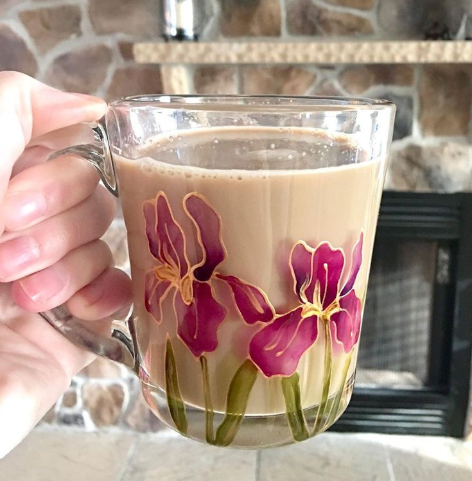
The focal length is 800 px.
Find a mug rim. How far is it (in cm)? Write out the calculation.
Pixel: (255, 103)
Edges: (111, 101), (394, 105)
Apparent size = √((394 − 111)² + (105 − 101)²) = 283 px
True size ≈ 8.1 cm
Distance from the camera = focal length × true size / apparent size = 800 × 8.1 / 283 = 22.9 cm
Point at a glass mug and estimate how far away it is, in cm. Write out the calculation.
Pixel: (242, 257)
Edges: (234, 445), (247, 98)
Apparent size = √((247 − 234)² + (445 − 98)²) = 347 px
True size ≈ 9.7 cm
Distance from the camera = focal length × true size / apparent size = 800 × 9.7 / 347 = 22.4 cm
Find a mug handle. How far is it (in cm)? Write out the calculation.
Pixel: (60, 313)
Edges: (91, 124), (99, 354)
Apparent size = √((99 − 91)² + (354 − 124)²) = 230 px
True size ≈ 7.6 cm
Distance from the camera = focal length × true size / apparent size = 800 × 7.6 / 230 = 26.4 cm
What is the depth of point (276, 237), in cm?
21.4
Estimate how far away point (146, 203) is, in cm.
22.5
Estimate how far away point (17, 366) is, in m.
0.286
